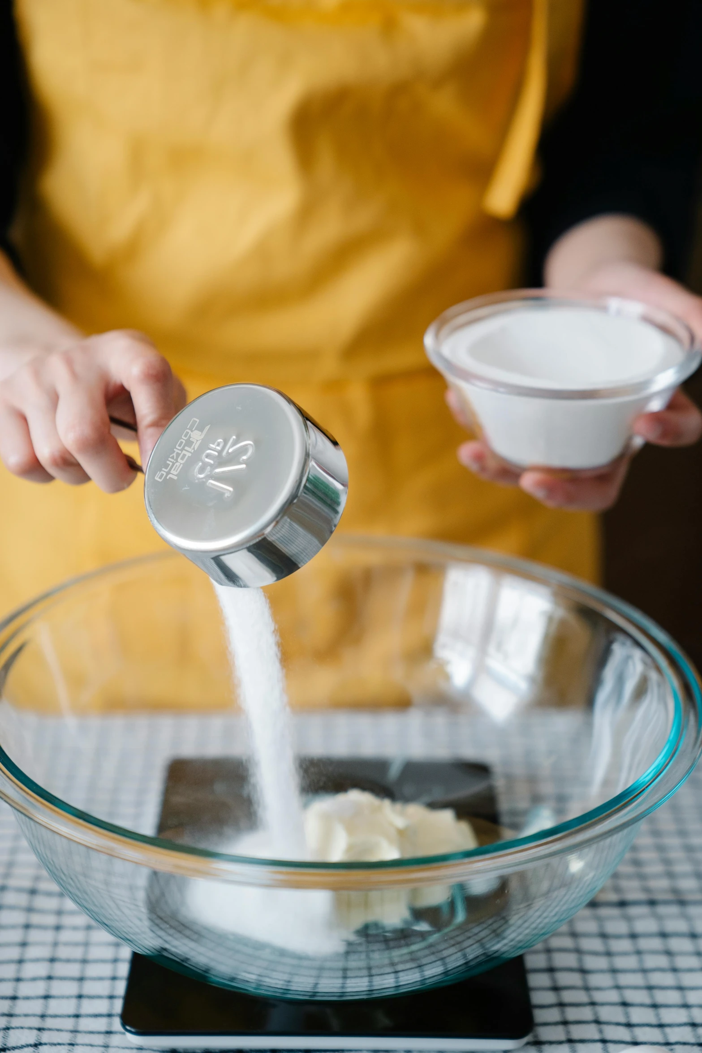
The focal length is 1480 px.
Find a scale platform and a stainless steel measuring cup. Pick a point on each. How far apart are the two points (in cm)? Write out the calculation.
Scale platform: pixel (326, 1024), depth ≈ 58.0 cm
Stainless steel measuring cup: pixel (246, 485), depth ≈ 54.2 cm
Offset across the image ≈ 21.2 cm
Depth offset = 58.0 - 54.2 = 3.8 cm
Distance = sqrt(offset across the image^2 + depth offset^2) = sqrt(21.2^2 + 3.8^2) = 21.5 cm
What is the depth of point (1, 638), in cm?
67.7
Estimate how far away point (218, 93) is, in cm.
79.9
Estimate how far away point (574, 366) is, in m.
0.686
